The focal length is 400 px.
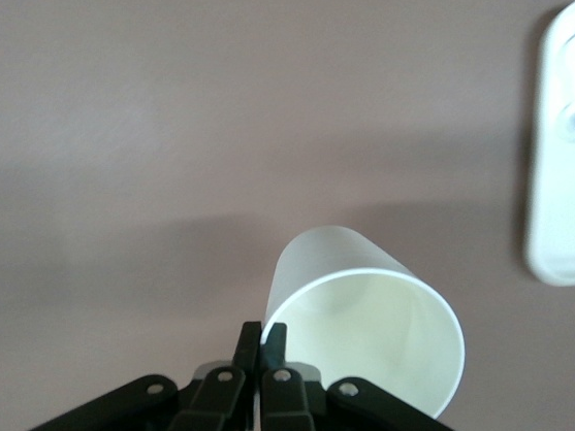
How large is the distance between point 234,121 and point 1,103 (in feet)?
0.573

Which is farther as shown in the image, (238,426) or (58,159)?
(58,159)

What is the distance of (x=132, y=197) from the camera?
1.027 ft

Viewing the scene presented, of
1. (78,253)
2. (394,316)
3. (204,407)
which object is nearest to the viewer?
(204,407)

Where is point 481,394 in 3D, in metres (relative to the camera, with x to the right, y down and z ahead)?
(0.174, 0.160, 0.357)

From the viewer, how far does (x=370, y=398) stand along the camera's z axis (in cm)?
10.8

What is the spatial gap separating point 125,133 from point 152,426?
0.246 metres

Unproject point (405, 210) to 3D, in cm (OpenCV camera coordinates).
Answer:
(9.5, -0.4, 32.4)

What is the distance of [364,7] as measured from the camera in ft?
0.964

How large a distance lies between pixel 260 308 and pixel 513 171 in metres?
0.235

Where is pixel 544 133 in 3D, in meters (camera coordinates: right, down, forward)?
(0.203, -0.065, 0.312)

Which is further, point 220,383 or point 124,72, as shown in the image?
point 124,72

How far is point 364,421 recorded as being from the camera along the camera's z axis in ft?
0.330

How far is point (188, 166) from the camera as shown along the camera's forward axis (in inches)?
12.21

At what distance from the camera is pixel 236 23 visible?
0.959ft

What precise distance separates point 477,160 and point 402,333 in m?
0.191

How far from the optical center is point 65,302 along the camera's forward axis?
327 mm

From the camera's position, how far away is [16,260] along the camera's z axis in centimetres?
31.9

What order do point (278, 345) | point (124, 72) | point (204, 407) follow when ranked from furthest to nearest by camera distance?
point (124, 72) > point (278, 345) > point (204, 407)

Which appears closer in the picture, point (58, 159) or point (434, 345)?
point (434, 345)

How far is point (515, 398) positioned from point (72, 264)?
15.76 inches

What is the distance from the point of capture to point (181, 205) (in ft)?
1.036

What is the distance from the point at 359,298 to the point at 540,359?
24.0 cm
